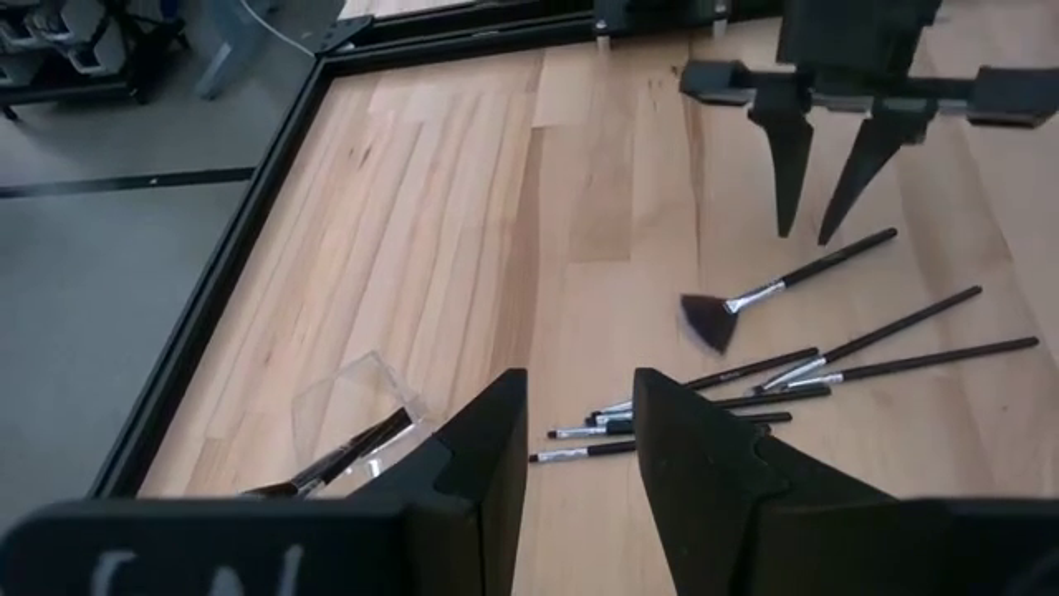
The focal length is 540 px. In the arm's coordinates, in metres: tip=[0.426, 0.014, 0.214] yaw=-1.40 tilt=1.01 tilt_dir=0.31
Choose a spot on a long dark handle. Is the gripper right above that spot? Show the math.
Long dark handle: pixel (881, 237)
Where the gripper would land: (649, 581)
Gap right in the picture: about 0.176 m
Gap up in the picture: about 0.192 m
Picture right, in the arm's axes = (cos(yaw), sin(yaw)) = (cos(-1.40), sin(-1.40)) = (0.170, -0.985)
Picture up, in the arm's axes = (-sin(yaw), cos(yaw)) = (0.985, 0.170)
Move = gap right * picture right + gap up * picture up = 0.176 * (0.170, -0.985) + 0.192 * (0.985, 0.170) = (0.219, -0.141) m
Target = tip + move = (0.426, 0.014) + (0.219, -0.141) = (0.645, -0.127) m
Distance to move = sqrt(0.219^2 + (-0.141)^2) = 0.260 m
Lined up (within 0.02 m)? 0.260 >= 0.02, so no
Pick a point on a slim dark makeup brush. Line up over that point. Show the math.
Slim dark makeup brush: pixel (712, 313)
Where the gripper would land: (649, 581)
Gap right in the picture: about 0.061 m
Gap up in the picture: about 0.154 m
Picture right, in the arm's axes = (cos(yaw), sin(yaw)) = (cos(-1.40), sin(-1.40)) = (0.170, -0.985)
Picture up, in the arm's axes = (-sin(yaw), cos(yaw)) = (0.985, 0.170)
Move = gap right * picture right + gap up * picture up = 0.061 * (0.170, -0.985) + 0.154 * (0.985, 0.170) = (0.162, -0.034) m
Target = tip + move = (0.426, 0.014) + (0.162, -0.034) = (0.588, -0.020) m
Distance to move = sqrt(0.162^2 + (-0.034)^2) = 0.166 m
Already lined up (within 0.02 m)? 0.166 >= 0.02, so no
